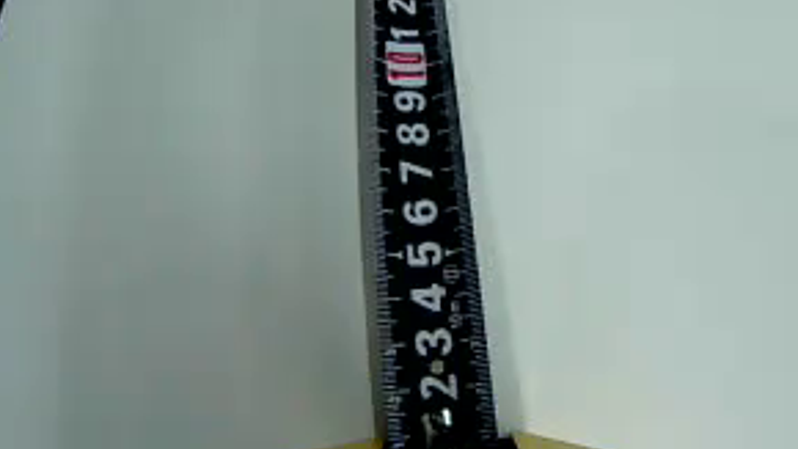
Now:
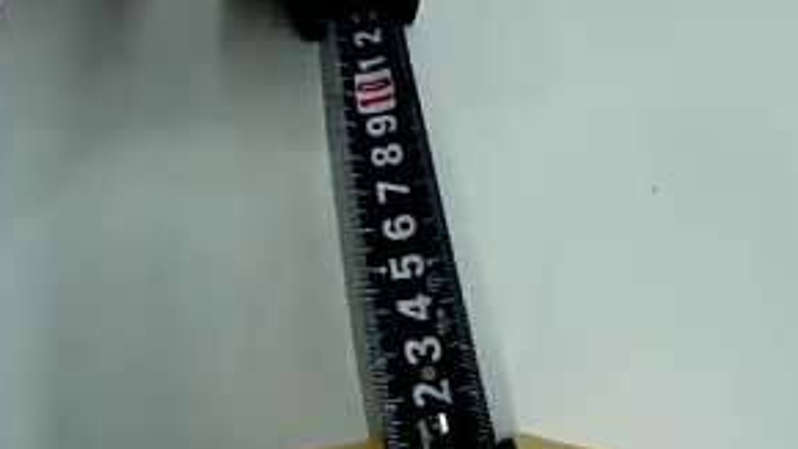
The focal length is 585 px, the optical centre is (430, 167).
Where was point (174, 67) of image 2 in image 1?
out of view
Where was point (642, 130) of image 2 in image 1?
out of view
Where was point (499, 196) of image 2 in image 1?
out of view
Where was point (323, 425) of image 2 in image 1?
[340, 10]
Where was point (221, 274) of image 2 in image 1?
out of view
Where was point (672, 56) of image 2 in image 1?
out of view
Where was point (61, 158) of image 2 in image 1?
out of view
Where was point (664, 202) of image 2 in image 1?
out of view
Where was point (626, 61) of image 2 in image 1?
out of view
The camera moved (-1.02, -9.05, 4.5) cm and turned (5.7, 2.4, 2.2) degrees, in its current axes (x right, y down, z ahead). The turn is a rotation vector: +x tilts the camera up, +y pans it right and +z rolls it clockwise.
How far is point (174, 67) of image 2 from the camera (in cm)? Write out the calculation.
Match in image 1: out of view, so can't triangulate
Depth ≈ 17.8 cm
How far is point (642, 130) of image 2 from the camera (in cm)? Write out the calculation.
Match in image 1: out of view, so can't triangulate
Depth ≈ 15.9 cm
